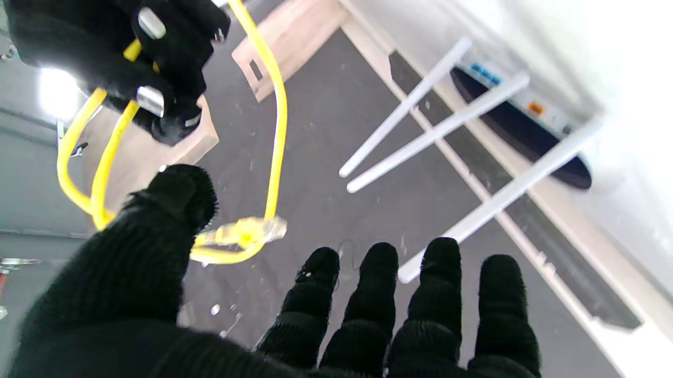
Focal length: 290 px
Operator: The point at <259, 262> — depth?
Robot: 62.4 centimeters
Operator: The point at <211, 49> or the point at <426, 66>, farther from camera?
Robot: The point at <426, 66>
Operator: Can you tell how far the point at <383, 92> is from the camera?
Robot: 59.8 centimeters
Operator: The point at <658, 259> or the point at <79, 42>: which one is nearer the camera?
Robot: The point at <79, 42>
Operator: Quick one: depth of the point at <35, 123>?
Robot: 211.3 centimeters
Operator: What's the length of the vector from the point at <259, 262> to the point at <426, 66>?
Robot: 51.0 centimeters
